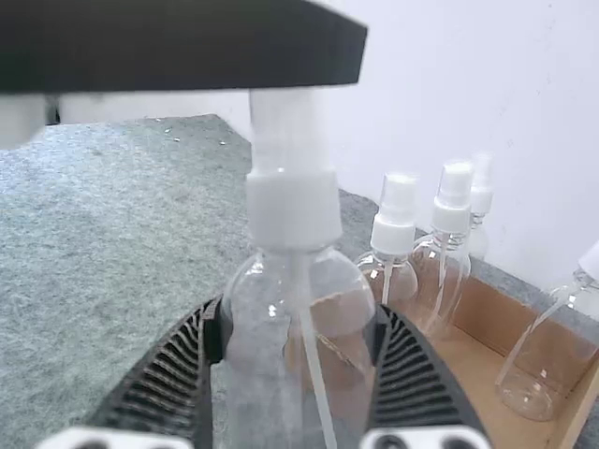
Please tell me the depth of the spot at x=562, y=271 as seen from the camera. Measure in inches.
Depth: 16.9 inches.
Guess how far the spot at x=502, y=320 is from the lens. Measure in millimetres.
Approximately 330 millimetres.
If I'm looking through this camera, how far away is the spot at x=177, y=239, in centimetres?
I'd say 39.9 centimetres.
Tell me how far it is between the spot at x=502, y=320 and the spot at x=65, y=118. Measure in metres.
It's about 1.264 metres.
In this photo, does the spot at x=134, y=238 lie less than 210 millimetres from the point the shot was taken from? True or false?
False.
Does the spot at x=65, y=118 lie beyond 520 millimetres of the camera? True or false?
True.
